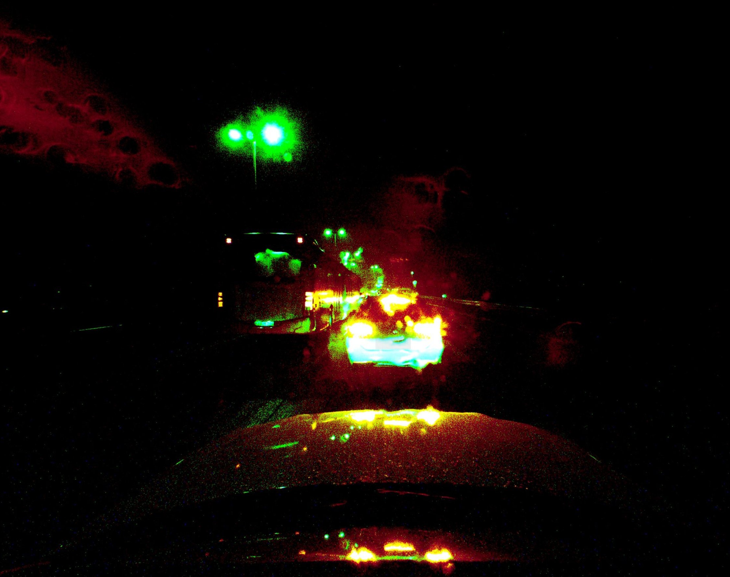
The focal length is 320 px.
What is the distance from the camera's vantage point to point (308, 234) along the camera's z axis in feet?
27.8

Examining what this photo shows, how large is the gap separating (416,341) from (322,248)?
6.89 metres

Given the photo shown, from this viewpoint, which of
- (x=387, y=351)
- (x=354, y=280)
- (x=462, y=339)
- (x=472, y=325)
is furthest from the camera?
(x=354, y=280)

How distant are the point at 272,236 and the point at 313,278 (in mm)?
1518

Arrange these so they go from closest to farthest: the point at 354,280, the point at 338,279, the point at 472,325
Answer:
the point at 472,325, the point at 338,279, the point at 354,280

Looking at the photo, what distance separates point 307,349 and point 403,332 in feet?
13.0

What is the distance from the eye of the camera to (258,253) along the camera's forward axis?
27.7 feet

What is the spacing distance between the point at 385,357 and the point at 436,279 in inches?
2244

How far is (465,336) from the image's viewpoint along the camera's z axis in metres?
10.3

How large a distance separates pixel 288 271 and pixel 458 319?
10.7 m

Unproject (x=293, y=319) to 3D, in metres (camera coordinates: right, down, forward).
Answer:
(-1.86, 0.80, 8.36)

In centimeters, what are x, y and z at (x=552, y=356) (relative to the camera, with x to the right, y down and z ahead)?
(427, 152, 704)

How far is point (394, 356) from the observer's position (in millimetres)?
5127

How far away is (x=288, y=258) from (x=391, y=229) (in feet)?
13.0

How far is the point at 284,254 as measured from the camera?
27.7 feet

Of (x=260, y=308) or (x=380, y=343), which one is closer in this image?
(x=380, y=343)

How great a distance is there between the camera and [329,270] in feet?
36.5

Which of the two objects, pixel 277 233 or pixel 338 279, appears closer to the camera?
pixel 277 233

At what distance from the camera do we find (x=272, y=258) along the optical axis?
27.6ft

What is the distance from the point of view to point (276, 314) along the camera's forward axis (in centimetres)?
839

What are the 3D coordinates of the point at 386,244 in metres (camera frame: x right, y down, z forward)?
(0.36, -0.72, 5.32)

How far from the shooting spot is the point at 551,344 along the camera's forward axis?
331 inches

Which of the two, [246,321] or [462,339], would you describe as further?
[462,339]
